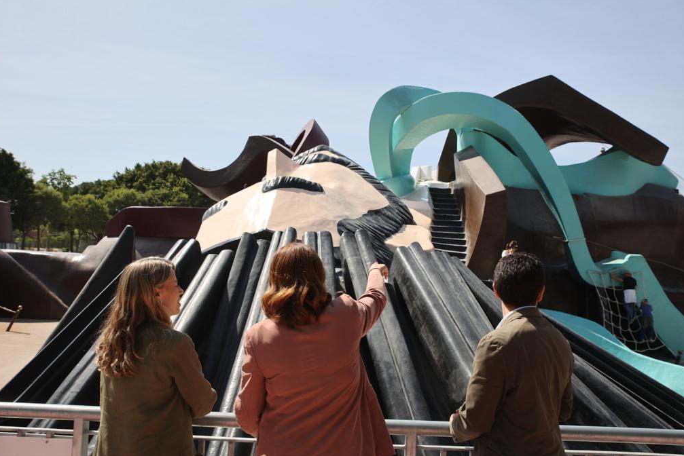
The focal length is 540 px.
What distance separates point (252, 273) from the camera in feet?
13.0

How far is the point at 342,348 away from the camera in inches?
62.0

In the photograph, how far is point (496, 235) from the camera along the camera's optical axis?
10.3 meters

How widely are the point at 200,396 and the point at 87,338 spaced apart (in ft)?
5.94

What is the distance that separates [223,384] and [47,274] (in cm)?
1117

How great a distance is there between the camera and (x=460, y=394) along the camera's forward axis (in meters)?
2.59

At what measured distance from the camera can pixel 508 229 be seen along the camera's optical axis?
12.2 meters

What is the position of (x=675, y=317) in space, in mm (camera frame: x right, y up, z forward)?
(7248, -1942, 11693)

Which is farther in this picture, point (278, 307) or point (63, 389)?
point (63, 389)

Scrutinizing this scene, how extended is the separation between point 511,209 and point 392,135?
343 cm

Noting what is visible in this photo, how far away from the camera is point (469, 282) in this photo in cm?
399

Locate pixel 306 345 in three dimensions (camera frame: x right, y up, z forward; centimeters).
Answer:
(-10, -34, 153)

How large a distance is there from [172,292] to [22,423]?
1.47 m

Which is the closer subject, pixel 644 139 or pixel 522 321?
pixel 522 321

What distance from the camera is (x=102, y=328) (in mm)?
2915

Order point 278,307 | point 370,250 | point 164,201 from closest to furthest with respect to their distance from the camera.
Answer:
point 278,307, point 370,250, point 164,201

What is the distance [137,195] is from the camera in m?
37.5

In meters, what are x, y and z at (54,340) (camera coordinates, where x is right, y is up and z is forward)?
(-1.71, -0.67, 3.18)

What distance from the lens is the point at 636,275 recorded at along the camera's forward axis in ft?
37.9

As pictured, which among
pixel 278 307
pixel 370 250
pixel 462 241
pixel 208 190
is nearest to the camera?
pixel 278 307

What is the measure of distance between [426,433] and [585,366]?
1.54 m

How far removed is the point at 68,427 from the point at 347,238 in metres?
2.64

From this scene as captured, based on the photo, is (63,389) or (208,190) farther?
(208,190)
